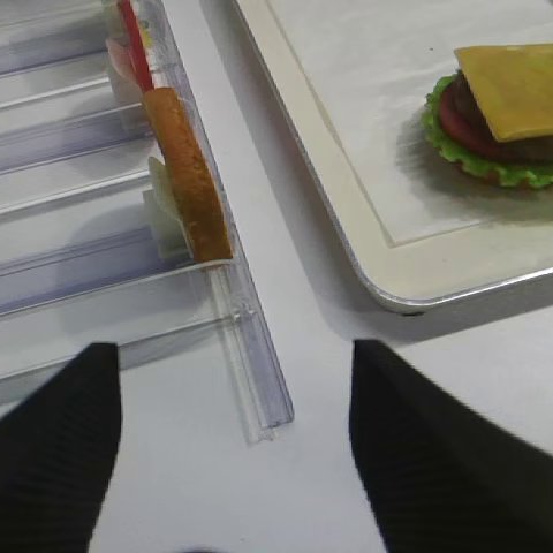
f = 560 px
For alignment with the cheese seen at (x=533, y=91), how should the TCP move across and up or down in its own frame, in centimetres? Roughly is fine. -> right by 17 cm, up by 4 cm
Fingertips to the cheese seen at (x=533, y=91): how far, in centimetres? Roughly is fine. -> 29 cm
